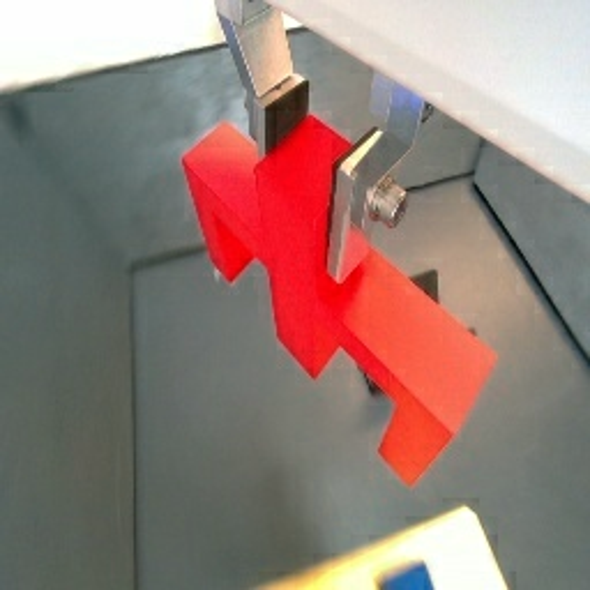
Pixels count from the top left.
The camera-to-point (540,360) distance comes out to 17.2 inches.
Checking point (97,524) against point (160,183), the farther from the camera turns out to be point (160,183).
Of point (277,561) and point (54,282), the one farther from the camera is point (54,282).
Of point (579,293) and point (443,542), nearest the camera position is point (443,542).
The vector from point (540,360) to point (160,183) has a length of 20.8 inches.
